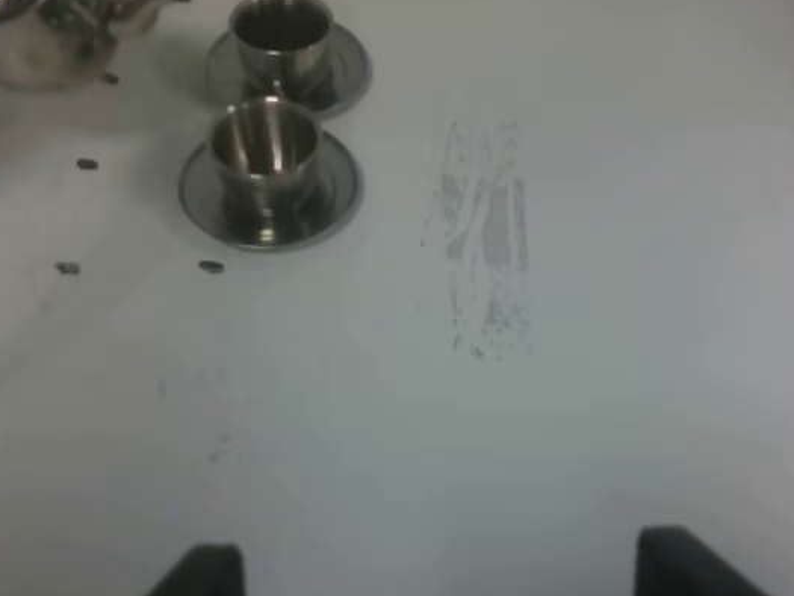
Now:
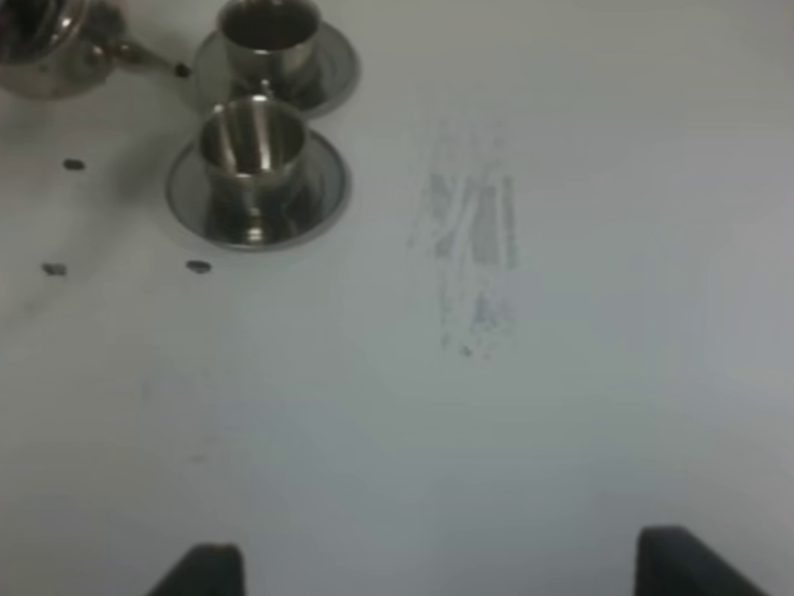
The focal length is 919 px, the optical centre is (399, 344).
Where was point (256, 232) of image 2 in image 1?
[268, 232]
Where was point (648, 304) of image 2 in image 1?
[660, 307]
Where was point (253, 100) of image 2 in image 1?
[265, 101]
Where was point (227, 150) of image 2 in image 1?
[239, 151]
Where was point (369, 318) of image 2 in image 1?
[381, 319]
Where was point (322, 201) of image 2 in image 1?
[335, 202]
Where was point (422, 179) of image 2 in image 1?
[434, 180]
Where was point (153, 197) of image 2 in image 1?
[166, 197]
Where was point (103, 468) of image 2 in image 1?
[115, 467]
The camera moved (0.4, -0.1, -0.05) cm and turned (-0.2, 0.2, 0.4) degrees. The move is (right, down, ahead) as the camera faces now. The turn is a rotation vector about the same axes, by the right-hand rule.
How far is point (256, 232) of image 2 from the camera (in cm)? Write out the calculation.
Match in image 1: (268, 232)
Lens distortion: small
Corrected for the turn = (268, 232) rotated by (0.2, -0.2, -0.4) degrees = (264, 230)
Shift in x = 264 - 256 = 8 px, too small to triangulate
Depth ~ 46.7 cm
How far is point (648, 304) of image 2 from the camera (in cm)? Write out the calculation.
Match in image 1: (660, 307)
Lens distortion: small
Corrected for the turn = (660, 307) rotated by (0.2, -0.2, -0.4) degrees = (656, 302)
Shift in x = 656 - 648 = 8 px, too small to triangulate
Depth ~ 45.7 cm
